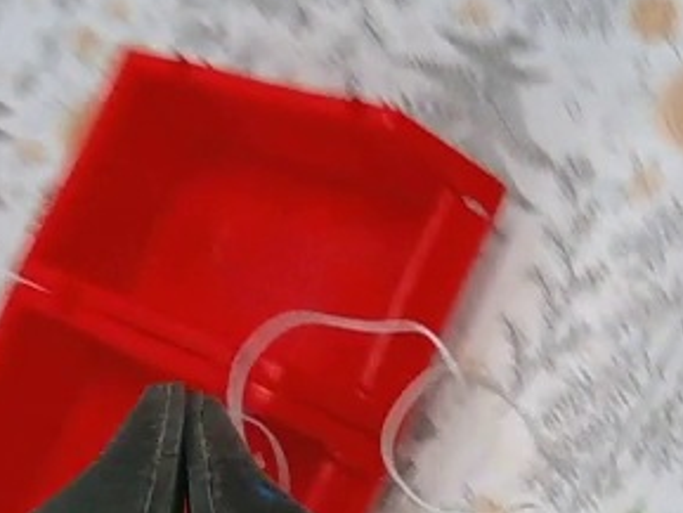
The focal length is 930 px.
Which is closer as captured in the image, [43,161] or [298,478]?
[298,478]

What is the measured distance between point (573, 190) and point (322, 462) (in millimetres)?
166

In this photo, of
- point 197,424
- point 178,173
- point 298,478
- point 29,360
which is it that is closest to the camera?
point 197,424

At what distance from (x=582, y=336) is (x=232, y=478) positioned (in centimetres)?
32.8

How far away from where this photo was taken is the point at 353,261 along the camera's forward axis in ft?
1.463

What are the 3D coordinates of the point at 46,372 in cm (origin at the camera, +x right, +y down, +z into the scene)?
(-14.1, 5.5, 42.8)

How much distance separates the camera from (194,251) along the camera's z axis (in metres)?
0.470

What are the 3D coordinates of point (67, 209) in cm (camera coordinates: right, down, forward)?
(-12.5, -2.2, 41.0)

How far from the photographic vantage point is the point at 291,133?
42.1cm

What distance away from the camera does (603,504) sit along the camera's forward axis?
1.260ft

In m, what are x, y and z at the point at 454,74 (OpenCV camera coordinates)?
(0.053, -0.088, 0.466)

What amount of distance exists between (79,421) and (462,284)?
0.203 m

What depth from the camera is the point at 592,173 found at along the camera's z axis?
0.432 m

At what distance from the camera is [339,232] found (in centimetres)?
45.3

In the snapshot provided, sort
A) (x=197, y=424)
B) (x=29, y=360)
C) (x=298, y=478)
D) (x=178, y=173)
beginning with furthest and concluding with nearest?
(x=178, y=173), (x=29, y=360), (x=298, y=478), (x=197, y=424)

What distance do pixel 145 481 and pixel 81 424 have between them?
37.9 cm

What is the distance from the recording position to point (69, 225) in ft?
1.361

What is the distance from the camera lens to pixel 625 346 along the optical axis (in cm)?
40.3

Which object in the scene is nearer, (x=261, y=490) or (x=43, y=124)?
(x=261, y=490)

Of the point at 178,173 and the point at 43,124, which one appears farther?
the point at 43,124

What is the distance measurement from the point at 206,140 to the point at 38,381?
15.1 cm

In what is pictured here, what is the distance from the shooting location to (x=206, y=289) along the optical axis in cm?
46.1

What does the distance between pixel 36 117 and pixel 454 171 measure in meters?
0.269
